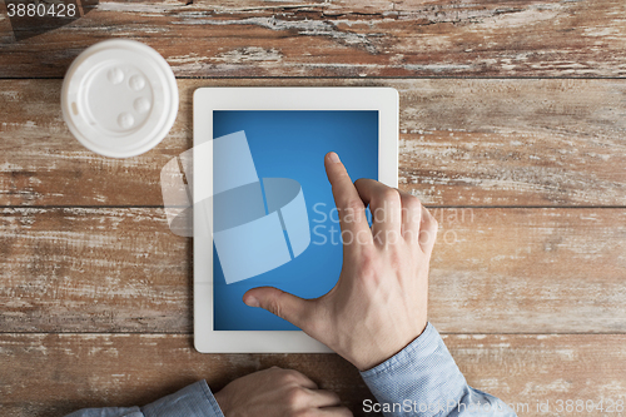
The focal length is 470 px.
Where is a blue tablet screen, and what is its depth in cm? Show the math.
Location: (306, 168)
Endpoints: (261, 328), (321, 113)
Size in pixels = √((321 - 261)² + (328 - 113)²) = 223 px
Actual size ≈ 20.3 cm
Distance = focal length × actual size / size in pixels = 470 × 20.3 / 223 = 42.8 cm
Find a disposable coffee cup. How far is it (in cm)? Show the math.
Location: (119, 98)
Endpoints: (115, 39), (124, 157)
Size in pixels = √((124 - 115)² + (157 - 39)²) = 118 px
Actual size ≈ 9.7 cm
Distance = focal length × actual size / size in pixels = 470 × 9.7 / 118 = 38.6 cm
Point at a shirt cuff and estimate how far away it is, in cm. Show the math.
Location: (418, 375)
Endpoints: (367, 383), (457, 368)
Size in pixels = √((457 - 367)² + (383 - 368)²) = 91 px
Actual size ≈ 7.3 cm
Distance = focal length × actual size / size in pixels = 470 × 7.3 / 91 = 37.7 cm
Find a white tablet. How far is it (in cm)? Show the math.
Location: (276, 200)
Endpoints: (220, 351), (318, 88)
Size in pixels = √((318 - 220)² + (351 - 88)²) = 281 px
Actual size ≈ 25.5 cm
Distance = focal length × actual size / size in pixels = 470 × 25.5 / 281 = 42.7 cm
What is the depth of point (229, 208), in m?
0.43
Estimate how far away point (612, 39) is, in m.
0.43
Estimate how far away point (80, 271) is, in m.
0.44
